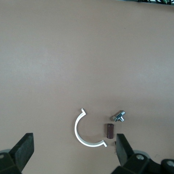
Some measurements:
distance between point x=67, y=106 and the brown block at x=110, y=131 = 0.22 meters
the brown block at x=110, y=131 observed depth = 0.61 meters
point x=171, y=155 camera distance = 0.66 meters
